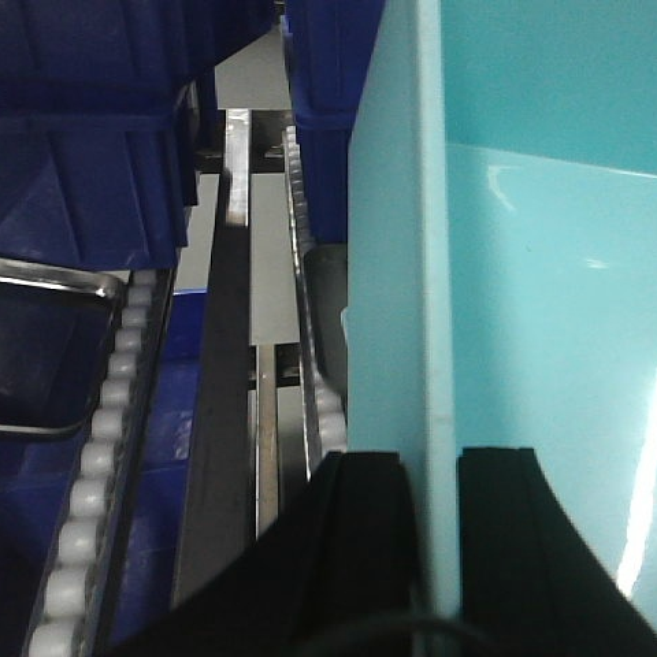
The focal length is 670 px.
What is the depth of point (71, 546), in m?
0.447
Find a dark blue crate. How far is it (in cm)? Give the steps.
Location: (95, 185)
Opposite edges: (95, 111), (95, 268)
Size in pixels = 268 - 111 = 157 px
Real size ~ 15.8 cm
Depth = focal length * real size / size in pixels = 670 * 15.8 / 157 = 67.4 cm
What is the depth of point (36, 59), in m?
0.591
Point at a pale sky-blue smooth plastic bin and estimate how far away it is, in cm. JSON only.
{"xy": [612, 197], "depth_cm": 24.4}
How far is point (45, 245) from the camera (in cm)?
65.9
